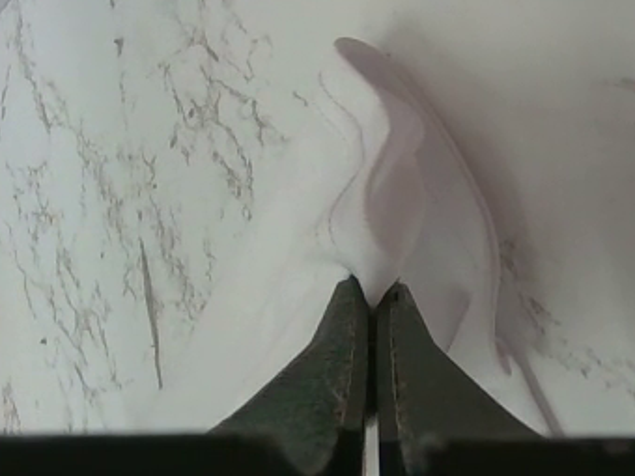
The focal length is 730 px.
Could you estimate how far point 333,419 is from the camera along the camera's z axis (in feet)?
0.27

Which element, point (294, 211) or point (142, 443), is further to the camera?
point (294, 211)

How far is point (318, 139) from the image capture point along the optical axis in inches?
9.51

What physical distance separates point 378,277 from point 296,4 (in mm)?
146

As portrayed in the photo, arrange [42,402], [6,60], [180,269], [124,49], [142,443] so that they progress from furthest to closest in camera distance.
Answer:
1. [6,60]
2. [42,402]
3. [124,49]
4. [180,269]
5. [142,443]

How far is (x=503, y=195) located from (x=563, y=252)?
2.4 cm

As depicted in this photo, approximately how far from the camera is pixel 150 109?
32.6 centimetres

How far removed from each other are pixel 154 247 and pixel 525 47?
0.19 metres

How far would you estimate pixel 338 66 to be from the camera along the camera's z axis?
0.20 m

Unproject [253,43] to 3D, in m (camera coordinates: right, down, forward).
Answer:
(-0.024, -0.073, 0.275)

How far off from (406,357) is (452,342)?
3.44 inches

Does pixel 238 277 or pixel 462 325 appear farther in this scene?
pixel 238 277

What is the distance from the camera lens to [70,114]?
15.00 inches

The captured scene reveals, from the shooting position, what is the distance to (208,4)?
29.7 cm

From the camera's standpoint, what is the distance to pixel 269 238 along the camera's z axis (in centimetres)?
26.0

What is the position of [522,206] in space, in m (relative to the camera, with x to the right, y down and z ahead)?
(0.054, -0.008, 0.190)

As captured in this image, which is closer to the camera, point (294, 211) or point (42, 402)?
point (294, 211)

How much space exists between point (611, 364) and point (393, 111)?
0.08 meters

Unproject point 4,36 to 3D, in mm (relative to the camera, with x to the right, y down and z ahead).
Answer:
(-186, -121, 448)

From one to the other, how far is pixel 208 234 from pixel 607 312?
165 mm

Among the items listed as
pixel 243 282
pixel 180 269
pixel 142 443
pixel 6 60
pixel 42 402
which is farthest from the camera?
pixel 6 60

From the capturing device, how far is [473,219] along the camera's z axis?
0.19 m

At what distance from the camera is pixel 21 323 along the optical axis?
41.2 cm
